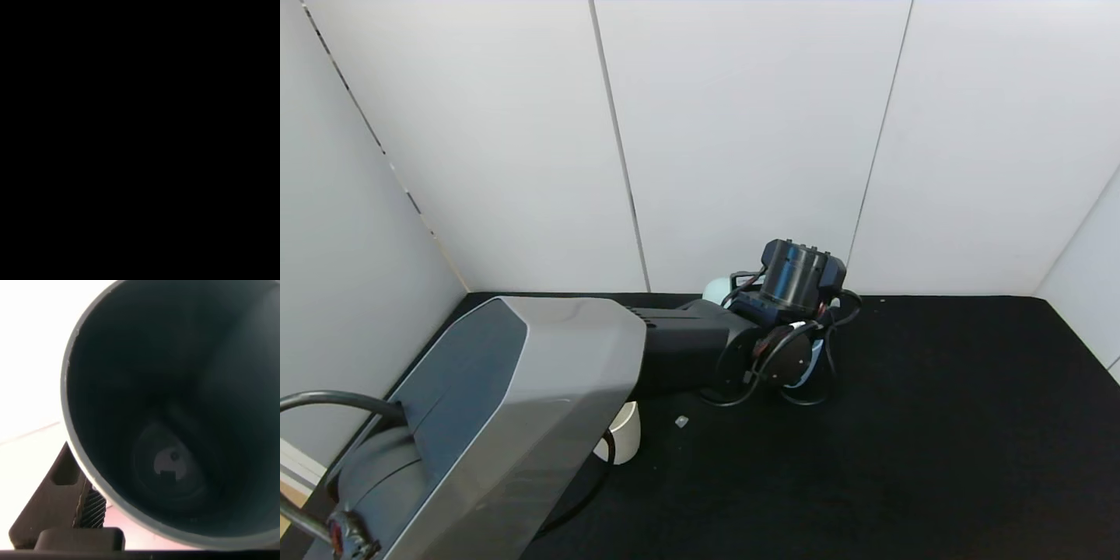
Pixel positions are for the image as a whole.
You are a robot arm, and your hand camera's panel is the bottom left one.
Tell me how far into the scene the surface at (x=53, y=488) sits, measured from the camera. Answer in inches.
3.2

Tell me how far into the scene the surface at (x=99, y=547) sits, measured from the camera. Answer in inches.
2.5

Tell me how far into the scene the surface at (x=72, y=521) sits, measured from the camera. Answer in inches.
2.9

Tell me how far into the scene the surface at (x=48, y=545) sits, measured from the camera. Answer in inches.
2.6

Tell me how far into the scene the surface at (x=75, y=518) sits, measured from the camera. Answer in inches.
2.9

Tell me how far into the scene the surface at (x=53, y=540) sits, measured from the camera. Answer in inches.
2.6

